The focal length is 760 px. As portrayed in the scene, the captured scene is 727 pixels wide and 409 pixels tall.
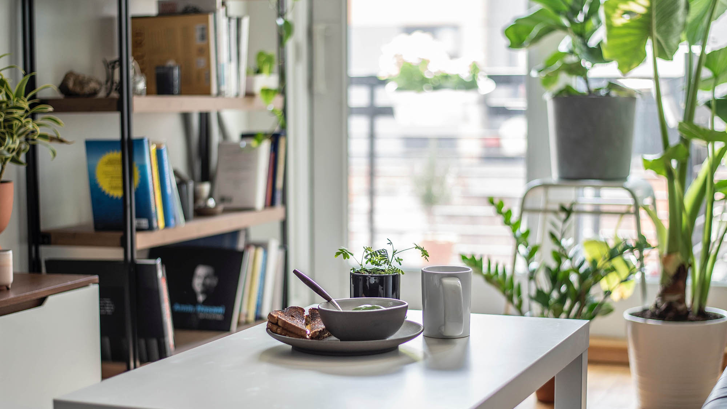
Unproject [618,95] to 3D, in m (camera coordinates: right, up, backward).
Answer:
(0.83, 0.36, -2.49)

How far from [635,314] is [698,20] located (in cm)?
93

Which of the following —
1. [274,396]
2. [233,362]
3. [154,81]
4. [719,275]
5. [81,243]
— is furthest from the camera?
[719,275]

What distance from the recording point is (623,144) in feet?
8.13

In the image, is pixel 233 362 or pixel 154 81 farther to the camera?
pixel 154 81

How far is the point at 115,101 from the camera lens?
6.40 ft

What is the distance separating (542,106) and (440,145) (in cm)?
45

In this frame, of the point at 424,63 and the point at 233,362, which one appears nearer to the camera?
the point at 233,362

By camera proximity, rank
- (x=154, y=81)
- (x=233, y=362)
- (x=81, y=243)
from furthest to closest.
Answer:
(x=154, y=81)
(x=81, y=243)
(x=233, y=362)

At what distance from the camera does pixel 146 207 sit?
2.04m

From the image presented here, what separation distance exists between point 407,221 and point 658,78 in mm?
1332

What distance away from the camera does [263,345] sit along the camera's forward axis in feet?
3.98

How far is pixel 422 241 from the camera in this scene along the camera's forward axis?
330cm

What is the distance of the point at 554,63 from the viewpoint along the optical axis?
8.50 ft

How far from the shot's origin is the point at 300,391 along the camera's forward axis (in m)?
0.97

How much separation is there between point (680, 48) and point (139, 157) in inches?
80.4

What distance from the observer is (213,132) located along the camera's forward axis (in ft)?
9.68

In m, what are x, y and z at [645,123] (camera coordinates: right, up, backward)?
(1.10, 0.32, -2.97)

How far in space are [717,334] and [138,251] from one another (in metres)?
1.86

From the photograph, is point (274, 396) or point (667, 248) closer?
point (274, 396)

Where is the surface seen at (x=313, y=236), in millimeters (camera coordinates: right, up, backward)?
(-225, -142, -3418)

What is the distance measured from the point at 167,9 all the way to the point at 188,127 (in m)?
0.53

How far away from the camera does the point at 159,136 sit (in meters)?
2.66
